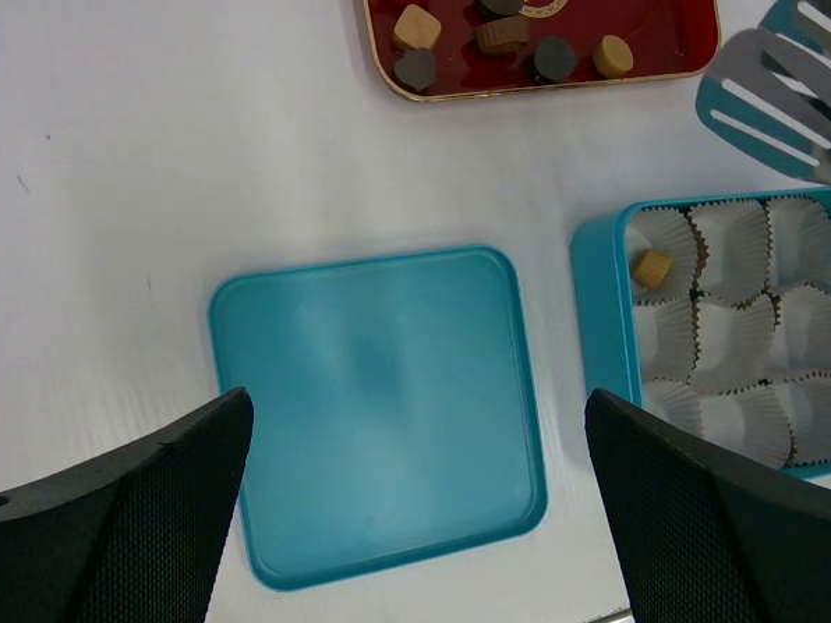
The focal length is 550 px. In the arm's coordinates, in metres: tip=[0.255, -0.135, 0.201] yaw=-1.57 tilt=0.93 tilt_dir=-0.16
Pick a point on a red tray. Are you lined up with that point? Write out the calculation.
Red tray: pixel (672, 35)
Spot straight below the gripper: (354, 379)
Gap right in the image ~ 0.216 m
Gap up in the image ~ 0.238 m
Image right, in the arm's axes = (cos(yaw), sin(yaw)) = (cos(-1.57), sin(-1.57)) = (0.001, -1.000)
Image up, in the arm's axes = (-sin(yaw), cos(yaw)) = (1.000, 0.001)
Move = gap right * image right + gap up * image up = 0.216 * (0.001, -1.000) + 0.238 * (1.000, 0.001) = (0.238, -0.216) m
New position = tip + move = (0.255, -0.135) + (0.238, -0.216) = (0.493, -0.351) m
Distance to move = sqrt(0.238**2 + (-0.216)**2) = 0.321 m
Lined up (within 0.02 m)? 0.321 >= 0.02, so no
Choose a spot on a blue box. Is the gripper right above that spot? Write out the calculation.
Blue box: pixel (601, 272)
Spot straight below the gripper: (354, 379)
Gap right in the image ~ 0.145 m
Gap up in the image ~ 0.066 m
Image right, in the arm's axes = (cos(yaw), sin(yaw)) = (cos(-1.57), sin(-1.57)) = (0.001, -1.000)
Image up, in the arm's axes = (-sin(yaw), cos(yaw)) = (1.000, 0.001)
Move = gap right * image right + gap up * image up = 0.145 * (0.001, -1.000) + 0.066 * (1.000, 0.001) = (0.066, -0.145) m
New position = tip + move = (0.255, -0.135) + (0.066, -0.145) = (0.321, -0.280) m
Distance to move = sqrt(0.066**2 + (-0.145)**2) = 0.159 m
Lined up (within 0.02 m)? 0.159 >= 0.02, so no
